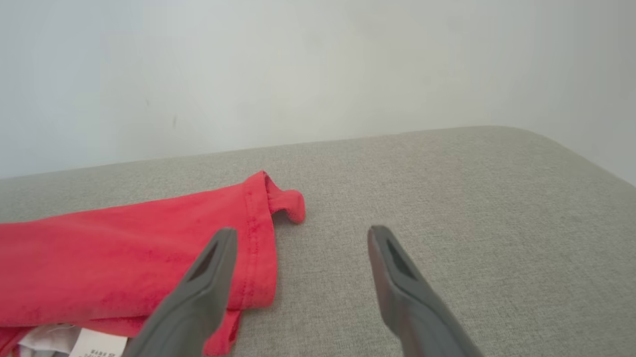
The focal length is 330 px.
The camera sees the surface at (456, 301) at a depth of 19 cm.
The camera depth at the surface at (523, 107) is 60 cm.
The surface at (247, 92) has a depth from the camera of 53 cm.
Depth-wise, of the surface at (312, 228) and the surface at (618, 186), the nearer is the surface at (312, 228).
The surface at (617, 246) lies at roughly 23 cm from the camera.
